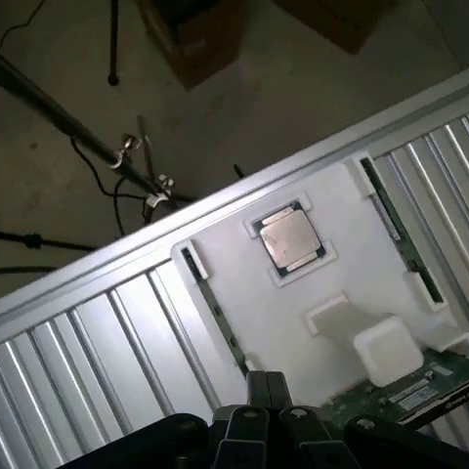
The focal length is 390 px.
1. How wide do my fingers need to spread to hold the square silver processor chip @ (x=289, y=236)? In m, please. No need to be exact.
0.04m
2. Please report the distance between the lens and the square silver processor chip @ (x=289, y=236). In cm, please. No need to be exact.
33cm
